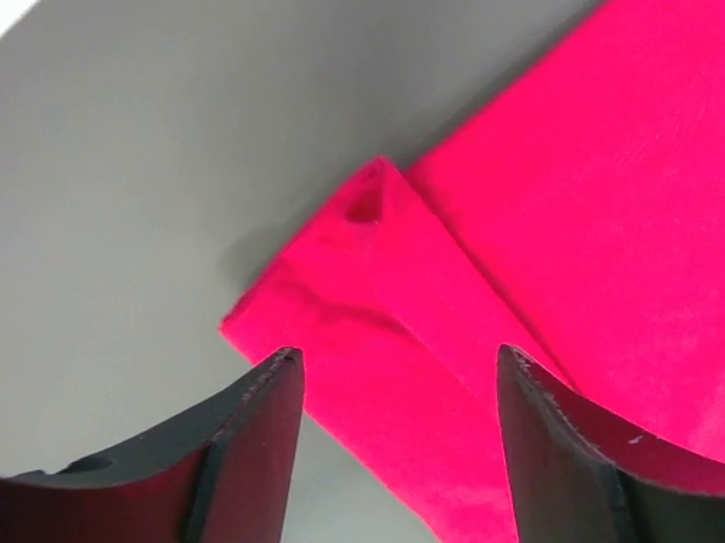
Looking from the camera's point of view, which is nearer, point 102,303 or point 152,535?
point 152,535

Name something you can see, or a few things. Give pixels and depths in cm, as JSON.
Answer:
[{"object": "red cloth", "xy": [358, 303], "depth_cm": 19.1}]

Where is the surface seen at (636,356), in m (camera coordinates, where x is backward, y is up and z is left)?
(-0.205, -0.032, -0.104)

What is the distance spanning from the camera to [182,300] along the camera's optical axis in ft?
0.67

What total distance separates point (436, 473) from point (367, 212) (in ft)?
0.37

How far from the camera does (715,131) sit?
17.8 cm

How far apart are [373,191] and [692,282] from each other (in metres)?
0.12

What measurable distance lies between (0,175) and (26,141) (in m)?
0.02

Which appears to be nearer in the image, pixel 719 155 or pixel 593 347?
pixel 719 155

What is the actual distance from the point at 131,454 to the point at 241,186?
124mm

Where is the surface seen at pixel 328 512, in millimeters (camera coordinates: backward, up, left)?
(-237, -103, 14)

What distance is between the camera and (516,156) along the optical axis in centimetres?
18.2

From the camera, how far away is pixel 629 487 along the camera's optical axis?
60 mm

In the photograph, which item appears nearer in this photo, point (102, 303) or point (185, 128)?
point (185, 128)

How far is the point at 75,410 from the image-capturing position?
0.732 ft

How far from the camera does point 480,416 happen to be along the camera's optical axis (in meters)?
0.21

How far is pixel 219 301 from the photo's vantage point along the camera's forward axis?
0.20m

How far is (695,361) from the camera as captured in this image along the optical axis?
205mm
